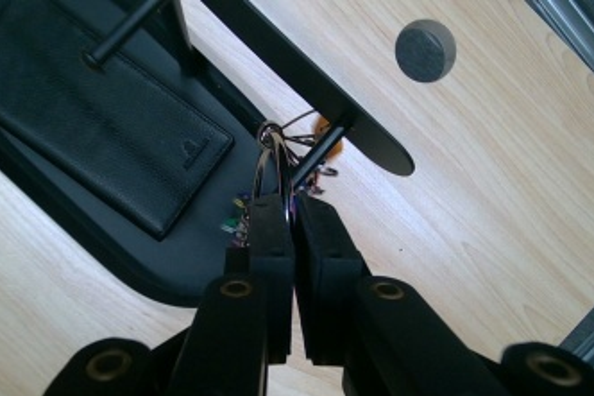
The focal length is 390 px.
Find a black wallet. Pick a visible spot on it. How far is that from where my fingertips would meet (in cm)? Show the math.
Where the fingertips would meet: pixel (287, 237), depth ≈ 11.2 cm
Black wallet: pixel (127, 138), depth ≈ 27.6 cm
Ahead = object depth - fingertip depth = 27.6 - 11.2 = 16.4 cm
Right of the fingertips ≈ -10.0 cm
Down from the fingertips ≈ -6.0 cm
Distance = sqrt(ahead^2 + right^2 + down^2) = sqrt(16.4^2 + (-10.0)^2 + (-6.0)^2) = 20.1 cm
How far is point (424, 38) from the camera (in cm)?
30.6
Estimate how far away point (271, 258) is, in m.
0.08
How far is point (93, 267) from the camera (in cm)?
30.0
